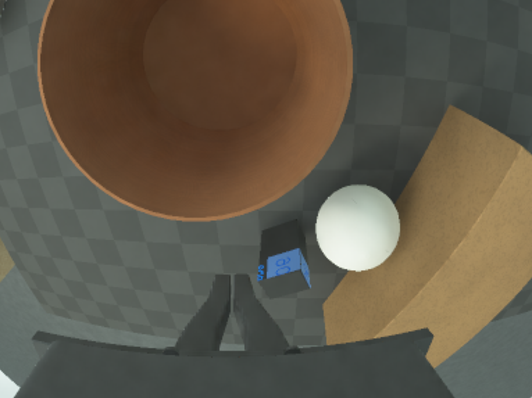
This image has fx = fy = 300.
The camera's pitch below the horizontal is 59°.
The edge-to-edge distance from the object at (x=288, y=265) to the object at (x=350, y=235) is 13 mm.
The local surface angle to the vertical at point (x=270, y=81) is 90°.
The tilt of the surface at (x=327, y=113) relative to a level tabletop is 89°.
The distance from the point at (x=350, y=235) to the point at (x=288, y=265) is 44 mm.
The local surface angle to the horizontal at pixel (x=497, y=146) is 90°.
